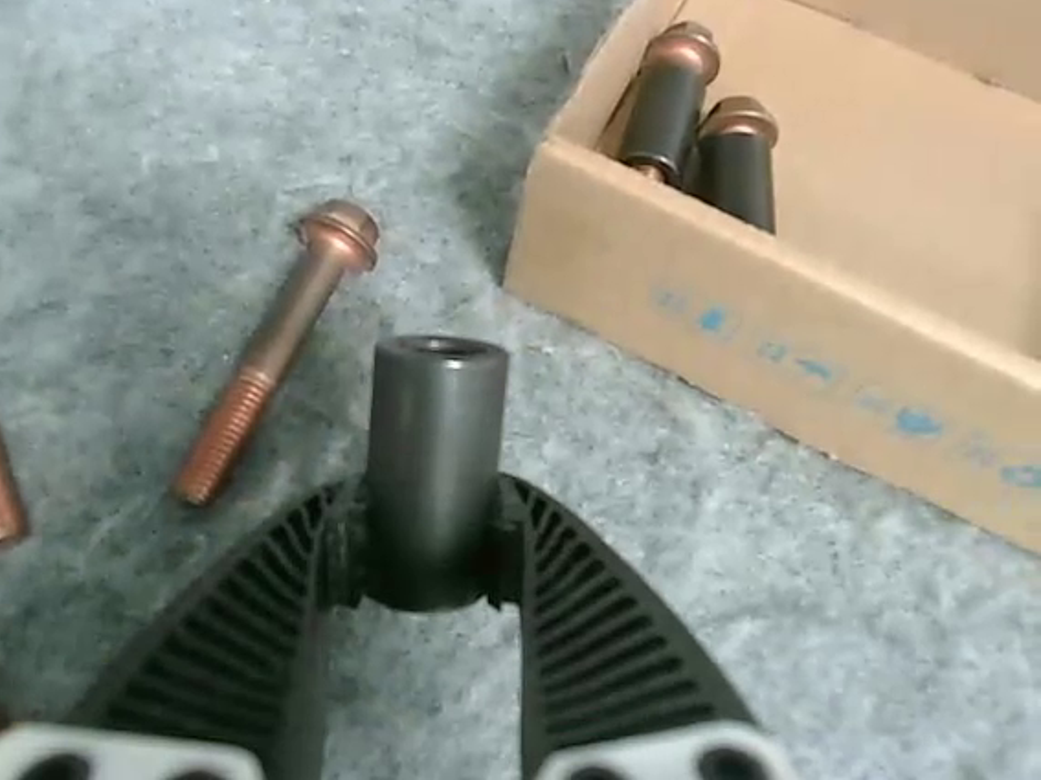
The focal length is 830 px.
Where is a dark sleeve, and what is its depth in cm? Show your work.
Location: (436, 443)
Edges: (368, 468), (496, 477)
Size in pixels = √((496 − 368)² + (477 − 468)²) = 128 px
Physical size ≈ 1.9 cm
Depth = focal length × physical size ÷ size in pixels = 830 × 1.9 ÷ 128 = 12.3 cm
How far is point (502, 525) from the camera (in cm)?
11.7
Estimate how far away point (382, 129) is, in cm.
22.0
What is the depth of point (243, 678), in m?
0.085
